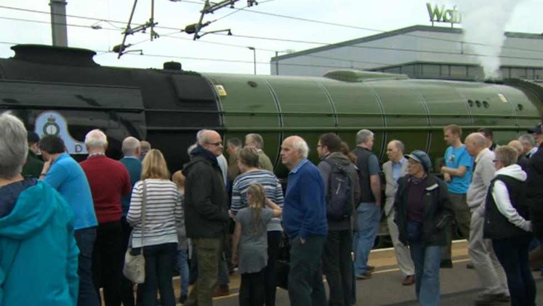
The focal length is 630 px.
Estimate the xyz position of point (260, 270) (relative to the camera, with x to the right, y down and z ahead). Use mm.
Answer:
(-104, 1128, 6082)

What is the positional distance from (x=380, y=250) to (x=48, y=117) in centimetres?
502

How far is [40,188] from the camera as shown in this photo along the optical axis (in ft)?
9.68

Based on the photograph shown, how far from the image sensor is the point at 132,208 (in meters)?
5.66

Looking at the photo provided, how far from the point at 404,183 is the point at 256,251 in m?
1.61

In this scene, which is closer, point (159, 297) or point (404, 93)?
point (159, 297)

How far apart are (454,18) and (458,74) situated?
6.30 meters

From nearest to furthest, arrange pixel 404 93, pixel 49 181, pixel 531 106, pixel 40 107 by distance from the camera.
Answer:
pixel 49 181 → pixel 40 107 → pixel 404 93 → pixel 531 106

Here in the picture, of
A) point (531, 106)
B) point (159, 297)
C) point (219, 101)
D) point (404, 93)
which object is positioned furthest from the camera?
point (531, 106)

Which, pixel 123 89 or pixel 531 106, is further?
pixel 531 106

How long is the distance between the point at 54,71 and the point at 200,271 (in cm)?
388

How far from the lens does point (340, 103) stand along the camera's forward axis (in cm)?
1120

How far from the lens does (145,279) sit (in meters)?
5.75

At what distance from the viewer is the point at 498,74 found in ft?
65.4

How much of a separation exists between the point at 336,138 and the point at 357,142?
1.99 meters

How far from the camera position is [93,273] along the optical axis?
19.6ft

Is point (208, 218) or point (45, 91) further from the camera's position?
point (45, 91)

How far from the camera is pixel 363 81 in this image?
12.4 meters

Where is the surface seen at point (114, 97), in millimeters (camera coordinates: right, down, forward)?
(-2078, -731, 8398)

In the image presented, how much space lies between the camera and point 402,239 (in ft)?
20.5

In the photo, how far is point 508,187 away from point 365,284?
2.58 metres

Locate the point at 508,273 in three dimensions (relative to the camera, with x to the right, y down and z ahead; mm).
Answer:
(2237, 1141, 5980)

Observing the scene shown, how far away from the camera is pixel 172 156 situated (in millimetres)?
9023
